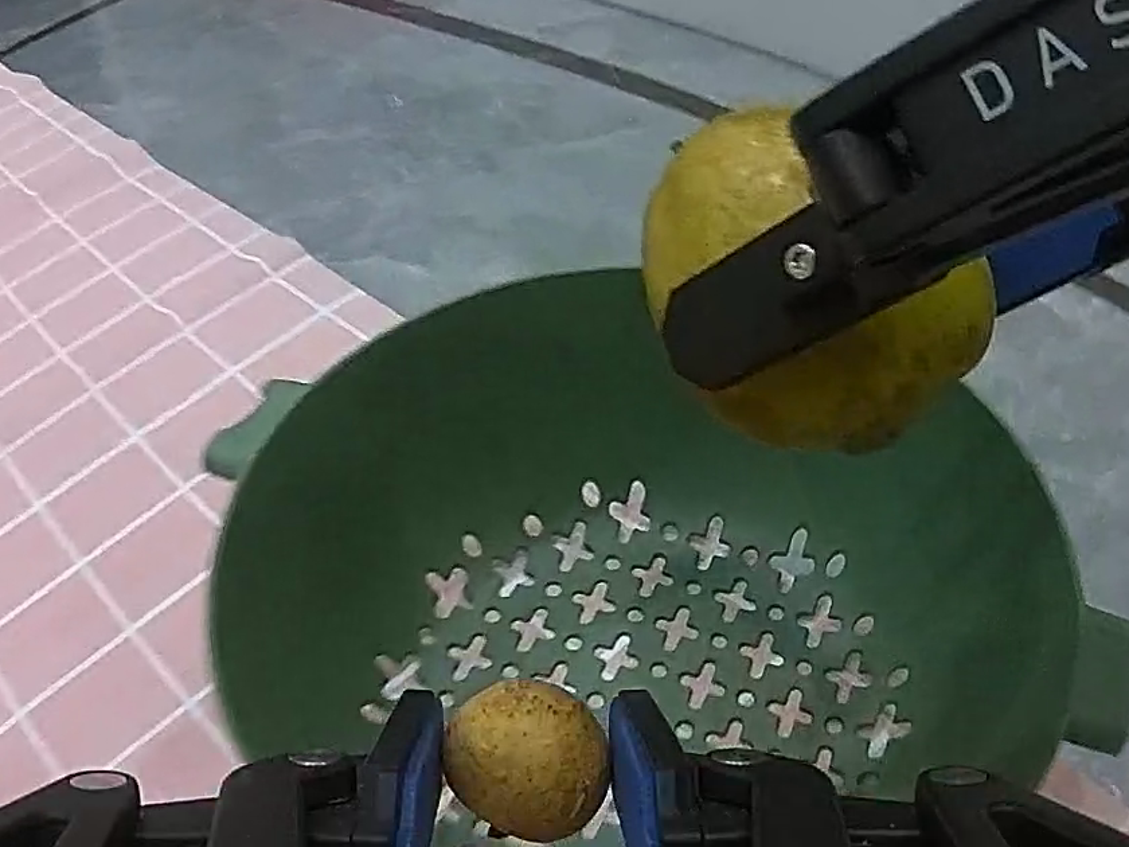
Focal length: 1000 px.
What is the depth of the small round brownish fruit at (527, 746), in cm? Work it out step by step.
Physical span ≈ 2.3 cm
Edge pixels: (527, 679), (527, 840)
Span in pixels = 840 − 679 = 161 px
Depth = focal length × physical span / span in pixels = 1000 × 2.3 / 161 = 14.3 cm
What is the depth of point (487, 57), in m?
1.49
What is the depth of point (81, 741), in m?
0.27
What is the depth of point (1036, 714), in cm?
20.1
